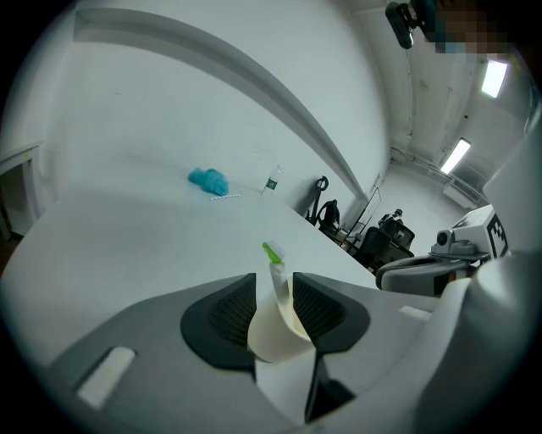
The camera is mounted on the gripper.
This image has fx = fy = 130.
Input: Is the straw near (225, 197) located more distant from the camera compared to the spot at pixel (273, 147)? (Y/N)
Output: N
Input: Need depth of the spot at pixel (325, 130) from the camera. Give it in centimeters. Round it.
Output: Its depth is about 98 cm.
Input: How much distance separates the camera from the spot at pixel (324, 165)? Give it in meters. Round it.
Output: The depth is 1.46 m.
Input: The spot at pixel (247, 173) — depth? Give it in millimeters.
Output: That's 965 mm.
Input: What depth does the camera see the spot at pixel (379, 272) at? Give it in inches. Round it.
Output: The spot at pixel (379, 272) sits about 4 in away.
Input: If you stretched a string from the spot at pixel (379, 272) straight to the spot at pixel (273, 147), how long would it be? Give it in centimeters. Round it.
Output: 107 cm or so.
